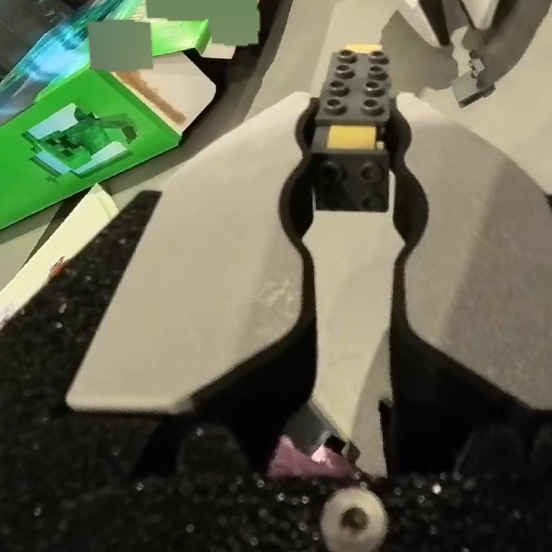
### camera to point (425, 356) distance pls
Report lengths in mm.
It's 72 millimetres away.

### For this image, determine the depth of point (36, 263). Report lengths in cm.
Close to 41.8 centimetres.

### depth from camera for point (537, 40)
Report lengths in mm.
Somewhere near 200 millimetres.

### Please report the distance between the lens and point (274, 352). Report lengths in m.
0.074 metres from the camera.

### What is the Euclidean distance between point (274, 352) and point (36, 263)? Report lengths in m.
That's roughly 0.381 metres.

